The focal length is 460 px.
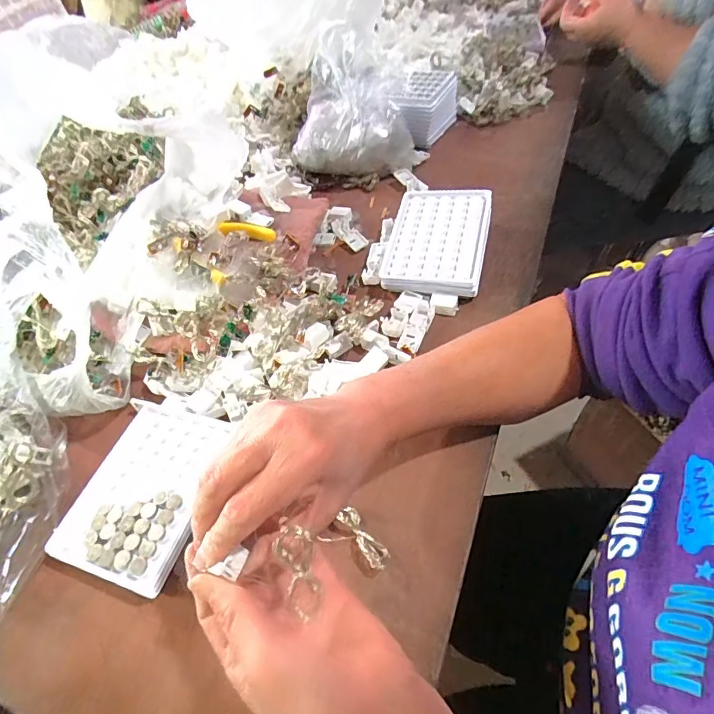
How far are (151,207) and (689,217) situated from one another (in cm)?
82.9

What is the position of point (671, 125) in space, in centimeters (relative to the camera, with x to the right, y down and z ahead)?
(45.8, -33.7, 67.7)

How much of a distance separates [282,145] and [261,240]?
0.258 metres

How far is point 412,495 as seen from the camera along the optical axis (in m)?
0.330

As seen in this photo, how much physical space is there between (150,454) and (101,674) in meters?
0.146

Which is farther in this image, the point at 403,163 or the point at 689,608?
the point at 403,163

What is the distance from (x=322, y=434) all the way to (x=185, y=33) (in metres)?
0.901

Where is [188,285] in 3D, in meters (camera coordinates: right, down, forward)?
(-0.160, -0.068, 0.431)

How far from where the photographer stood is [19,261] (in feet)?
1.067

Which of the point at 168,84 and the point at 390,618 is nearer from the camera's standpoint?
the point at 390,618

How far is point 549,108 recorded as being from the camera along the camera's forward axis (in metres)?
0.658

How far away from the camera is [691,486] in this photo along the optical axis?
23.9cm

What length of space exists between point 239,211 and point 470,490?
37.2 centimetres

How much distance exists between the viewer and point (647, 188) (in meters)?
0.764

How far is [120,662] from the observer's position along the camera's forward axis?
0.288 metres

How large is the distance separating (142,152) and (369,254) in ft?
1.006

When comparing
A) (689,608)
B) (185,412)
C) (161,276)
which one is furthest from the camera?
(161,276)

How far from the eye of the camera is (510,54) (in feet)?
2.267

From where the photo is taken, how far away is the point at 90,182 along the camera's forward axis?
0.566 meters

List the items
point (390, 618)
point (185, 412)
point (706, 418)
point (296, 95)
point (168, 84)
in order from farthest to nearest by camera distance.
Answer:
point (168, 84), point (296, 95), point (185, 412), point (390, 618), point (706, 418)

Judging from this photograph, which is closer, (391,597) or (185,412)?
(391,597)

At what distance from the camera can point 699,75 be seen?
59.3 cm

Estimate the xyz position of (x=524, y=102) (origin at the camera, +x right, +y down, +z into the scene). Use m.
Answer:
(0.235, -0.356, 0.646)
